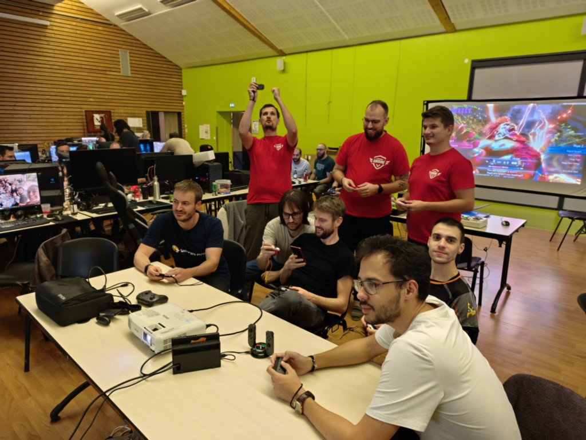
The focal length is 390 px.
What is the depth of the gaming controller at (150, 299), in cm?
203.4
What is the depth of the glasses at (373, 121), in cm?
288.7
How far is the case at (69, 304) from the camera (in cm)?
195.5
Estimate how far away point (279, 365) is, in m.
1.387
